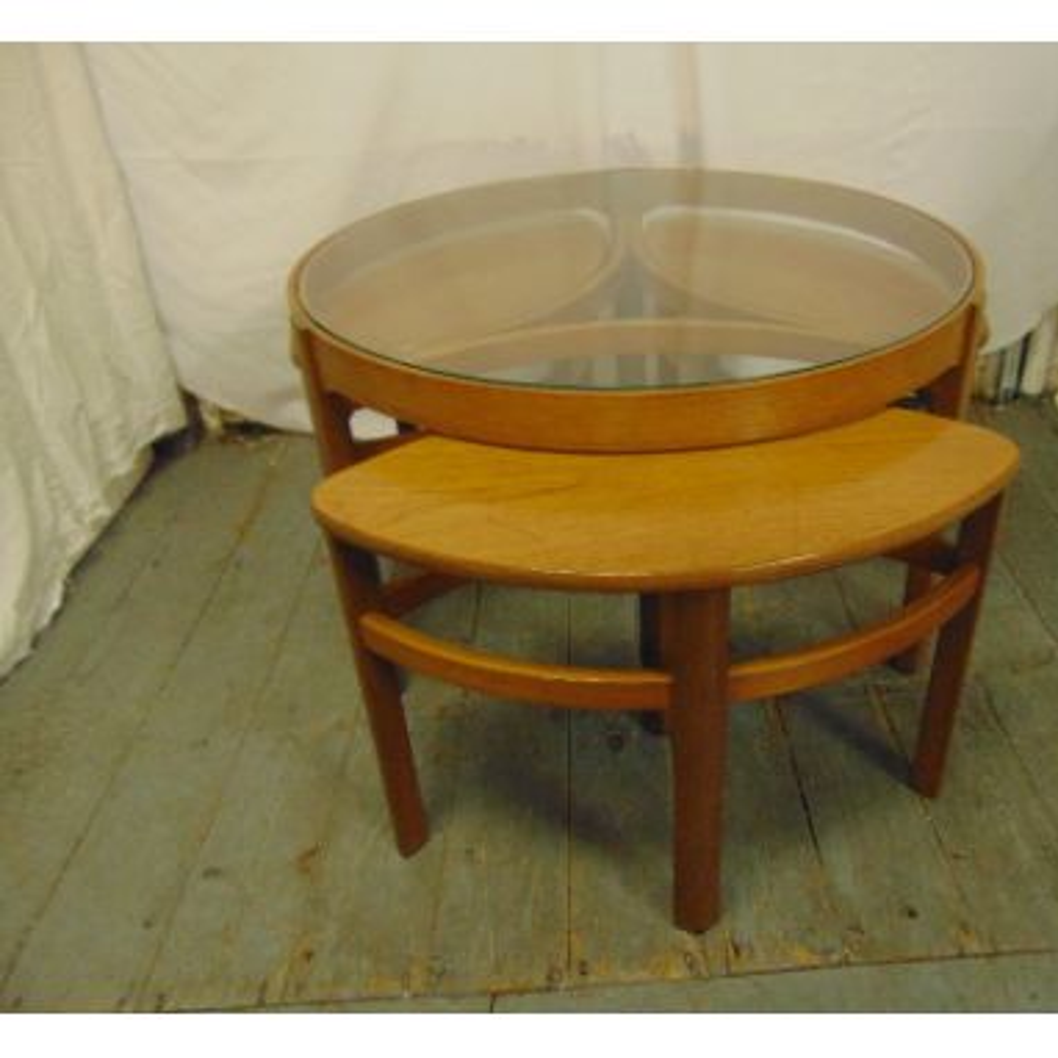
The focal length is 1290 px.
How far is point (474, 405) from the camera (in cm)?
119.1
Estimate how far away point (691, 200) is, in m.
1.707
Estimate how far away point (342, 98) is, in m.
1.906
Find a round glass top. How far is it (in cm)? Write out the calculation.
Location: (635, 281)
Edge pixels: (297, 286), (973, 270)
Apparent span = sqrt((973 - 297)**2 + (286 - 270)**2) = 676 px
True span ~ 79.0 cm
Depth = focal length * true span / apparent span = 1290 * 79.0 / 676 = 150.8 cm
